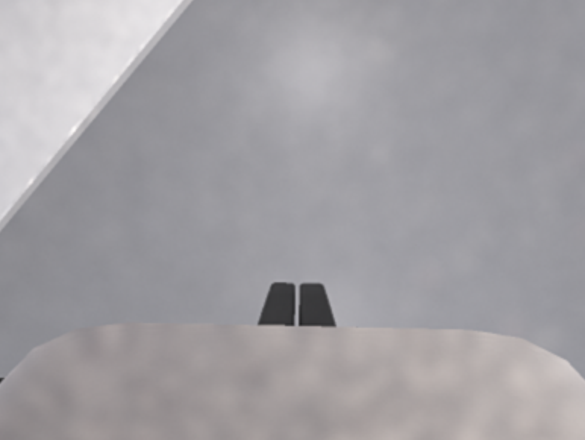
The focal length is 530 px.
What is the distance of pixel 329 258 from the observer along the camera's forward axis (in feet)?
3.832

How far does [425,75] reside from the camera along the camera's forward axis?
1.053 meters

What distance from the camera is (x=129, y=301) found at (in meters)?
1.201

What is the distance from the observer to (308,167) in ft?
3.635

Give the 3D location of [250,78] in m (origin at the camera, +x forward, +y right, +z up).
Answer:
(1.056, -0.082, 0.278)

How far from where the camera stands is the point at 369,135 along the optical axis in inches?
42.84

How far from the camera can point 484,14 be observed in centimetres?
102.0

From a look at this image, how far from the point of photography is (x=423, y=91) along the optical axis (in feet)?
3.485

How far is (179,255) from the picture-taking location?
1.168 meters

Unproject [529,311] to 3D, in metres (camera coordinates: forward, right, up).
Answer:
(1.204, 0.542, -0.211)

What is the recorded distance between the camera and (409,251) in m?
1.162
